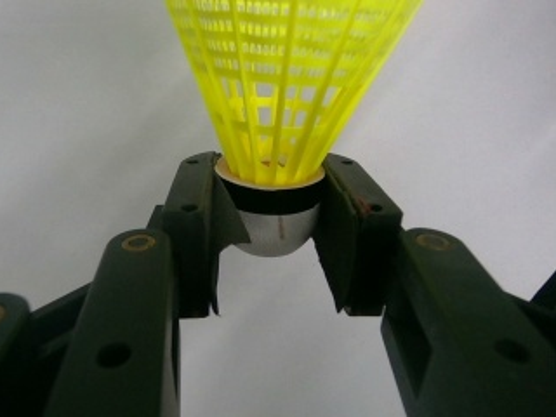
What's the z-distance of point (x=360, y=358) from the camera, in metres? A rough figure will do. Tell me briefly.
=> From the lens, point (x=360, y=358) is about 0.19 meters away.
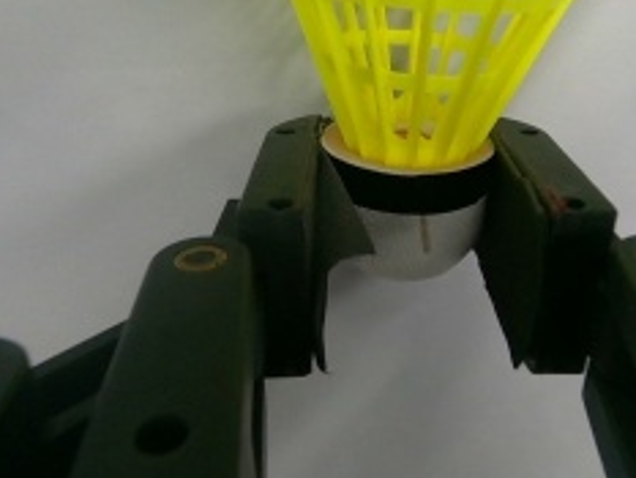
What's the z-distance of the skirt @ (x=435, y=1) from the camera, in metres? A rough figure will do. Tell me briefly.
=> From the lens, the skirt @ (x=435, y=1) is about 0.06 meters away.
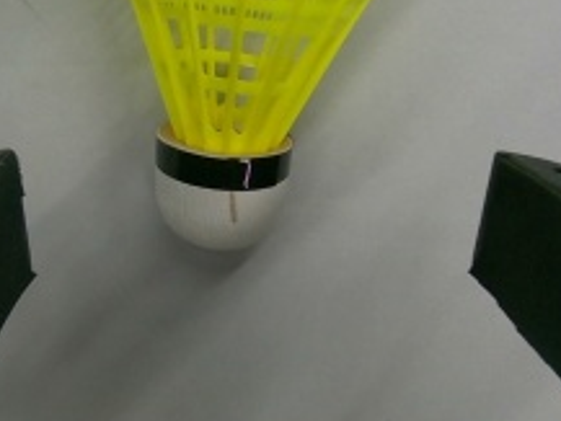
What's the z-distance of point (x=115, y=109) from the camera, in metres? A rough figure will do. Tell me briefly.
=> From the lens, point (x=115, y=109) is about 0.12 meters away.
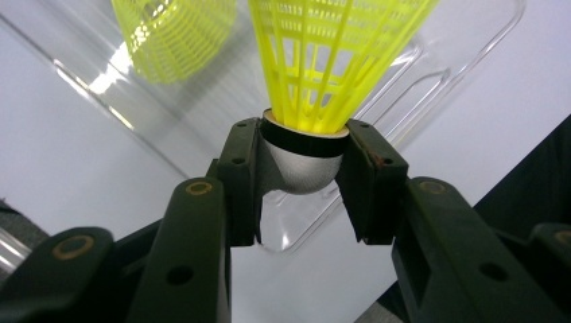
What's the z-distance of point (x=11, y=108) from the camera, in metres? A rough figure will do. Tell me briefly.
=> From the lens, point (x=11, y=108) is about 0.18 meters away.
